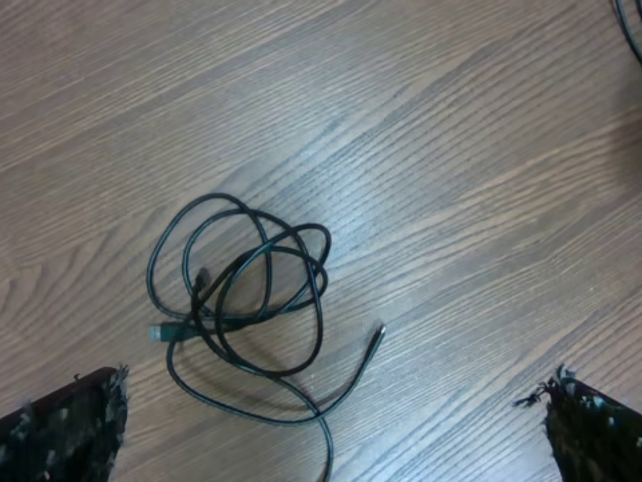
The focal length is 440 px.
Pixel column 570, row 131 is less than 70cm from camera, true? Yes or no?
Yes
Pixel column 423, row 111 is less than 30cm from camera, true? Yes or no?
No
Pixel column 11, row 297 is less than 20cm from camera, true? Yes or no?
No
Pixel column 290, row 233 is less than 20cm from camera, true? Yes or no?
No
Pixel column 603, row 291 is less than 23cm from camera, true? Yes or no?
No
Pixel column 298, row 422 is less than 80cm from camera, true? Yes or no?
Yes
